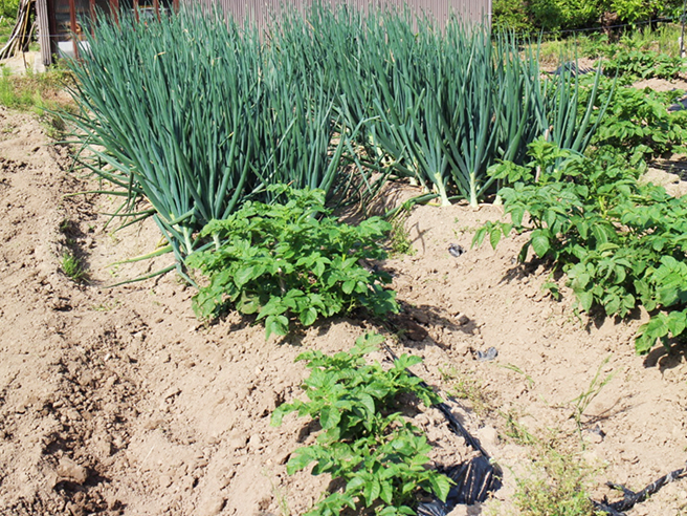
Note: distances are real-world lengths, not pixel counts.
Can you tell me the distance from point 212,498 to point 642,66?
606 centimetres

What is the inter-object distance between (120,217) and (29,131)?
1864 mm

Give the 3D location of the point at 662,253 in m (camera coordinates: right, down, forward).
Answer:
(1.19, -0.02, 2.85)

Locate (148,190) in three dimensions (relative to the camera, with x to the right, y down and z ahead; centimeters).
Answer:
(-98, -34, 384)

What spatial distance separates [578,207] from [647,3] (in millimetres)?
7945

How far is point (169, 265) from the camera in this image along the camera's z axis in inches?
148

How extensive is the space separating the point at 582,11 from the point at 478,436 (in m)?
9.26

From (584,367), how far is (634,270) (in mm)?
426

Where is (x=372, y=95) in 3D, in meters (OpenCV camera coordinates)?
(0.17, -0.97, 4.56)

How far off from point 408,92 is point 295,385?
6.83 feet

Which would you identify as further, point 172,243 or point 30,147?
point 30,147

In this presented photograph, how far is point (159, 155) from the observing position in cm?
376

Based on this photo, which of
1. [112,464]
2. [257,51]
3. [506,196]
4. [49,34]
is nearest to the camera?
[112,464]

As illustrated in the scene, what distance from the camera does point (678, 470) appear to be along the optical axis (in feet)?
7.68

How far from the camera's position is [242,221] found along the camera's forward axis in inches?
117

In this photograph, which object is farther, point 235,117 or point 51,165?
point 51,165

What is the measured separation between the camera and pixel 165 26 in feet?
17.7

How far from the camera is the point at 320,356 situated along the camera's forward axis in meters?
2.40

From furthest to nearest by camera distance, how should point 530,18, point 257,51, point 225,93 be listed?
point 530,18 → point 257,51 → point 225,93

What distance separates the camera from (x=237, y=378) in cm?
280

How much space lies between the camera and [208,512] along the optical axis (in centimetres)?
231

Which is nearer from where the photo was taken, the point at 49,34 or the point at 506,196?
the point at 506,196

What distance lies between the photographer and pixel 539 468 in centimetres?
241
